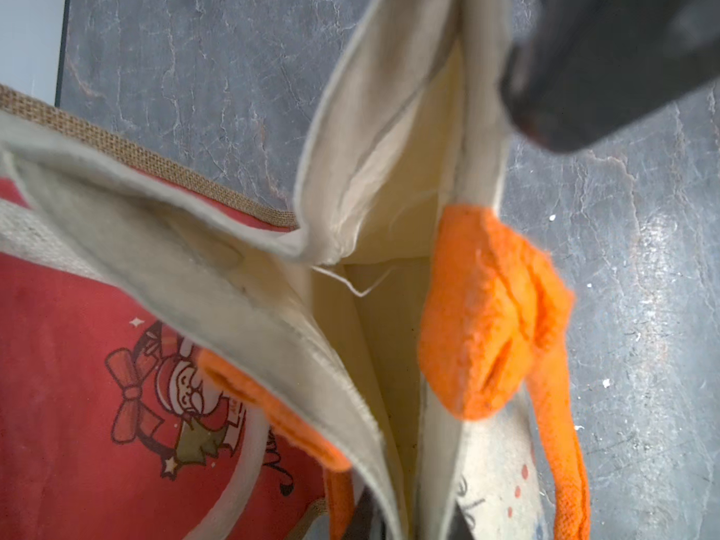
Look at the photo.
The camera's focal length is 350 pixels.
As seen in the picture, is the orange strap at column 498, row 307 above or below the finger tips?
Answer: above
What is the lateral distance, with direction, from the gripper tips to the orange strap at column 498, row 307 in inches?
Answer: 0.6 inches to the right
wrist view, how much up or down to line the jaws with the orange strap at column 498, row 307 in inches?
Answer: 2.3 inches up
